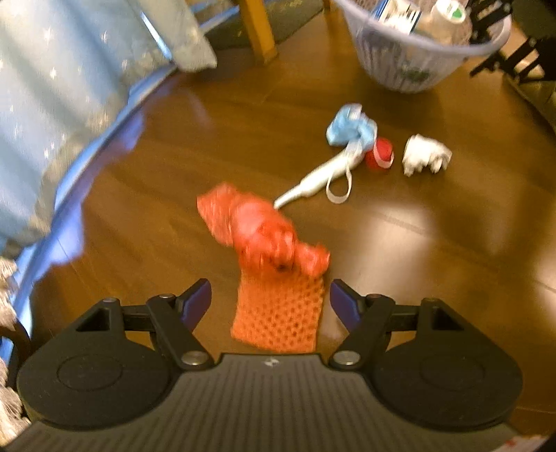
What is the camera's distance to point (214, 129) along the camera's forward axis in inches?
16.99

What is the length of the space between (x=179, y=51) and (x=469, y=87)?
1.889ft

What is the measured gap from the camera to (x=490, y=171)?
0.835 feet

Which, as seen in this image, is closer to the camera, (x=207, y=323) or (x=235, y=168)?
(x=207, y=323)

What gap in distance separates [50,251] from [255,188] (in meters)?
0.510

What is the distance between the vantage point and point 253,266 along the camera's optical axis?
0.751 ft

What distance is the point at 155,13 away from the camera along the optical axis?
351 mm

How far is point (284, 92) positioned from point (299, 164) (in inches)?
7.21

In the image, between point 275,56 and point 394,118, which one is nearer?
point 394,118

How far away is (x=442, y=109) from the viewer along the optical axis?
1.059ft

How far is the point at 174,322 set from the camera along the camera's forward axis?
3.06 inches

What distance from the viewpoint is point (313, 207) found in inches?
12.06

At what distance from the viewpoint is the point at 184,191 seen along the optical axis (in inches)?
14.93

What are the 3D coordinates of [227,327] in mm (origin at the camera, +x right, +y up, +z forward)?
(-48, -115, 265)

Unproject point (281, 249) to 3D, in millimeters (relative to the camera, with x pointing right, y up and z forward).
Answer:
(9, -22, 217)

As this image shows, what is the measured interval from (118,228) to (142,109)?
1.192 feet
